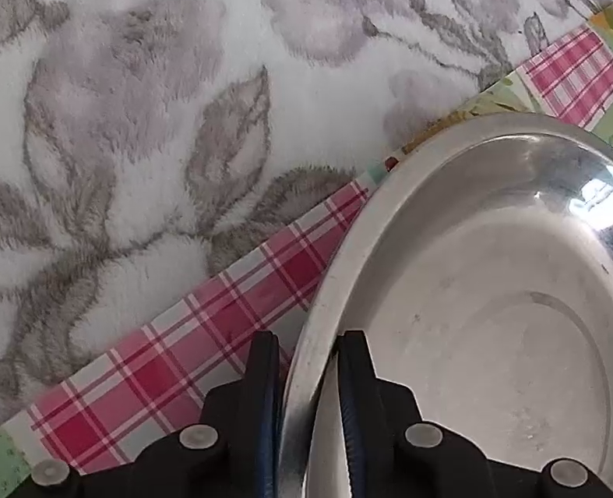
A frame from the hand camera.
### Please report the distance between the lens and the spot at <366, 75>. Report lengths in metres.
0.171m

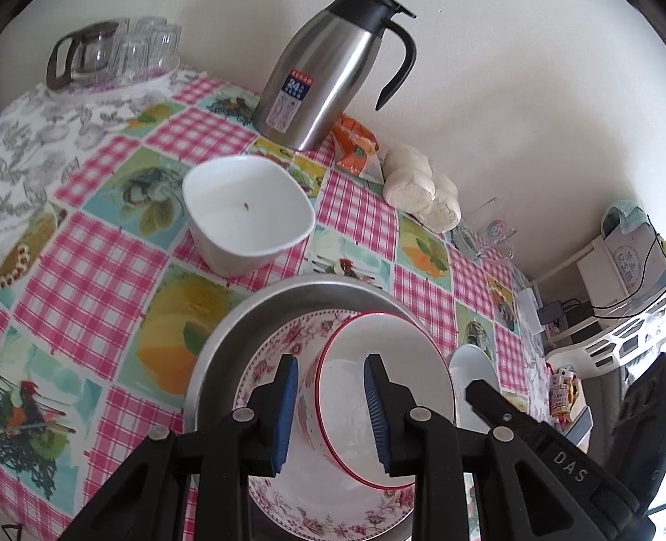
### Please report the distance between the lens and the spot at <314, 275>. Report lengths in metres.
0.217m

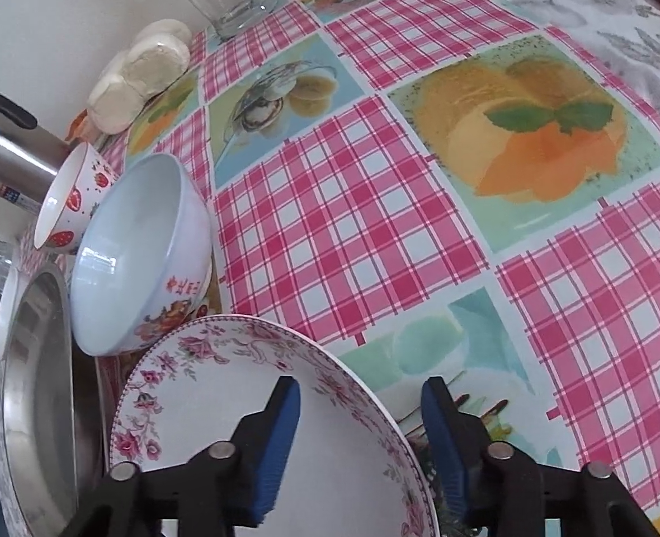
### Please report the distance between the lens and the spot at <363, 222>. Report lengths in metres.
0.160m

